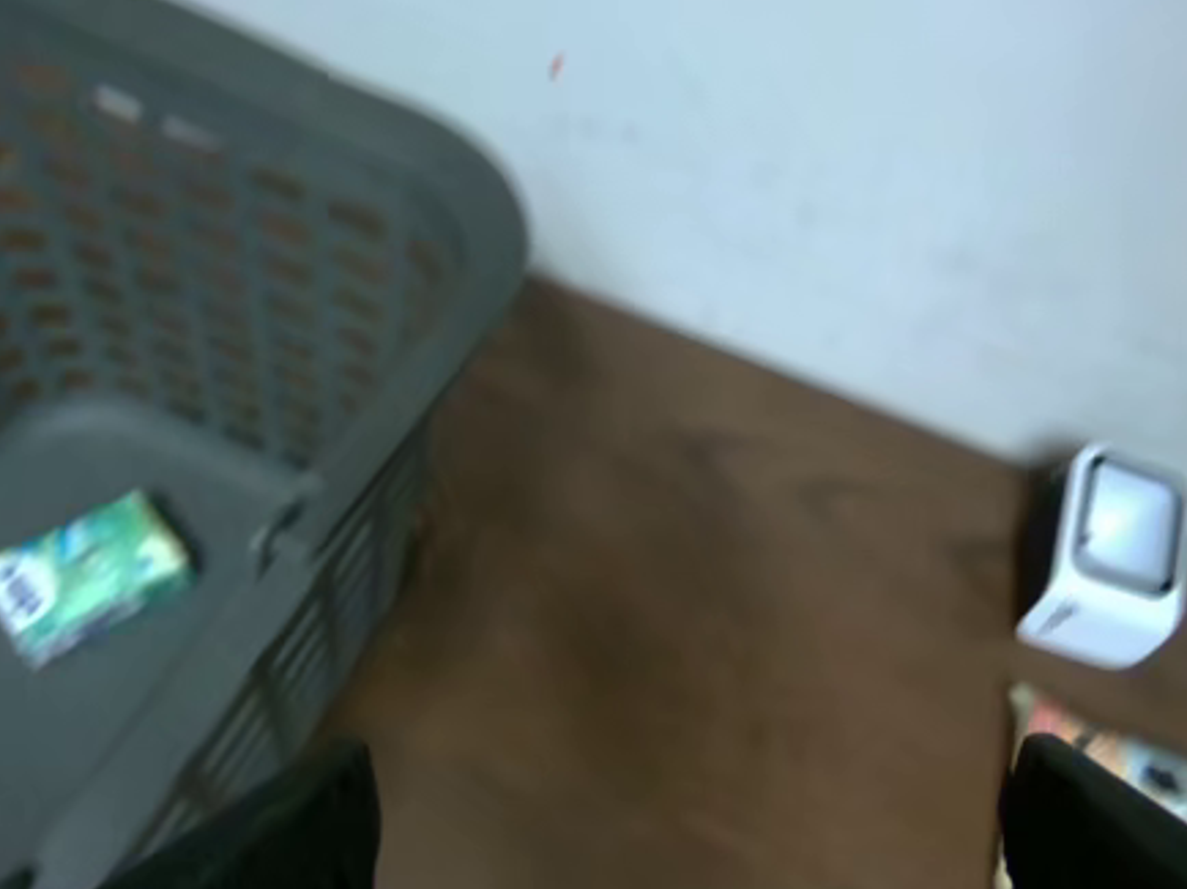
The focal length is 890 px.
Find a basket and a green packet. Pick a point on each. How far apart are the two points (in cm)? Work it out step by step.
Basket: at (165, 255), depth ≈ 39.3 cm
Green packet: at (86, 575), depth ≈ 41.2 cm
Offset in the image plane ≈ 15.3 cm
Depth offset = 41.2 − 39.3 = 1.9 cm
Distance = √(offset in the image plane² + depth offset²) = √(15.3² + 1.9²) = 15.4 cm
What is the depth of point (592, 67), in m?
0.532
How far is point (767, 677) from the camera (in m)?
0.538
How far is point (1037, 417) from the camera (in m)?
0.644
